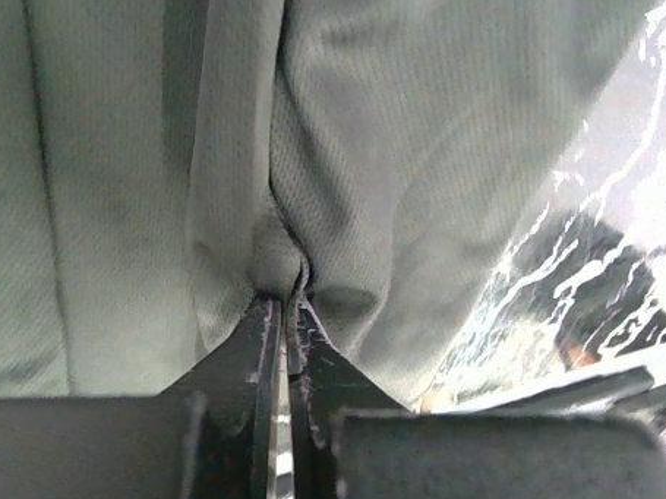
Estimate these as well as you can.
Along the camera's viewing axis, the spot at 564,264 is 8.6 inches out.
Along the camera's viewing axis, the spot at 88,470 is 1.2 inches out.
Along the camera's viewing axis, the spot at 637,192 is 8.1 inches out.
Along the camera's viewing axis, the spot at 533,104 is 5.6 inches out.
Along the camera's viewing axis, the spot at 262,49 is 4.0 inches out.
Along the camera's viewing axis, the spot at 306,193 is 5.0 inches out.
